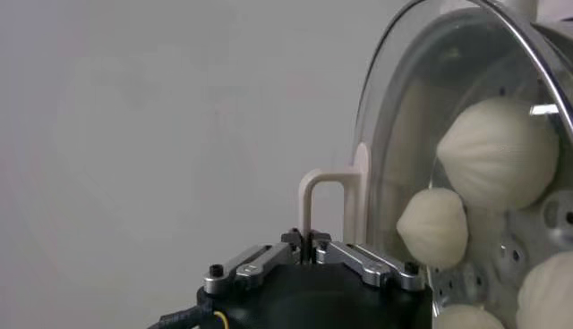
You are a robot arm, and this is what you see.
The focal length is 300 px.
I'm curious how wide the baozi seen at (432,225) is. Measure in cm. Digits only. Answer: 5.8
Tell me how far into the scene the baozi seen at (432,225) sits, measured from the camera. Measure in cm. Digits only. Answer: 26.1
